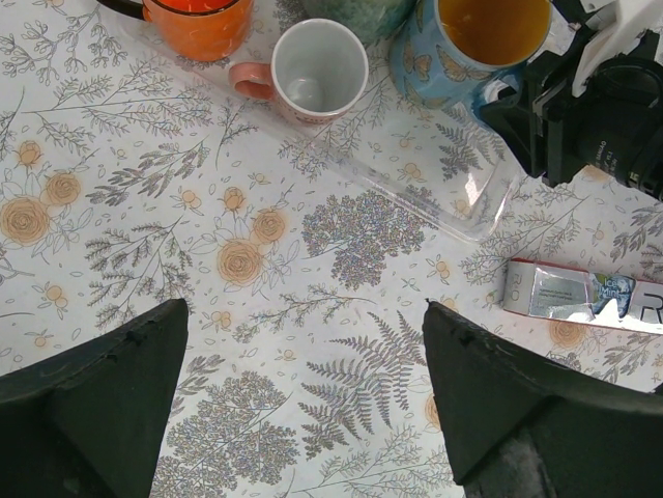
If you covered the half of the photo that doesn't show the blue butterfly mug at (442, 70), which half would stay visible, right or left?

right

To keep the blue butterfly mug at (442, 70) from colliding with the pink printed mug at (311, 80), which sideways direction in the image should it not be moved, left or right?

left

